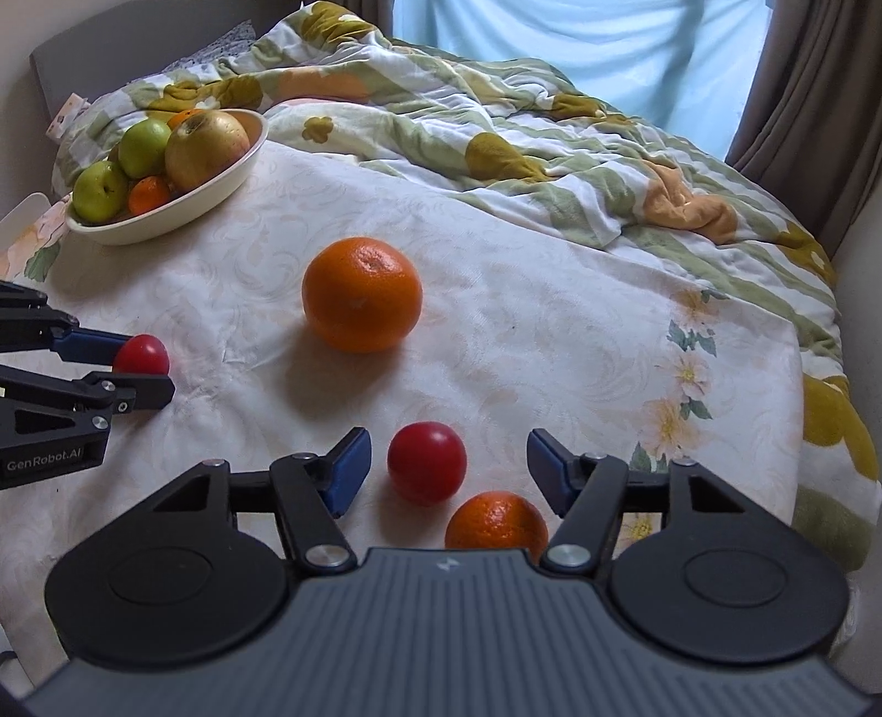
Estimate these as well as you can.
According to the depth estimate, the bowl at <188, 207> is 9 inches from the camera.
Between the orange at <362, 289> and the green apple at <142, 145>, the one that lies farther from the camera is the green apple.
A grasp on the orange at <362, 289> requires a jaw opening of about 2 inches.
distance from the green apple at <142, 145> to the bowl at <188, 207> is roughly 3 inches
